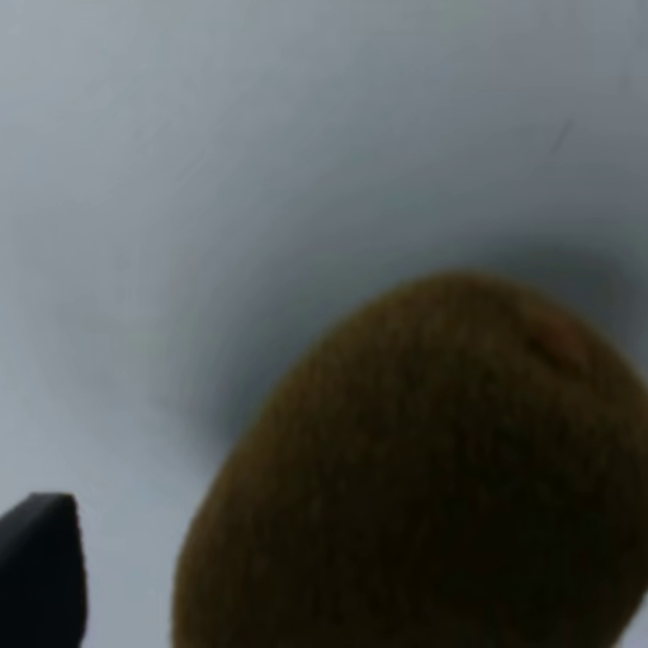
Lining up the fingers on the brown kiwi means moving them 7 millimeters right and 21 millimeters up.
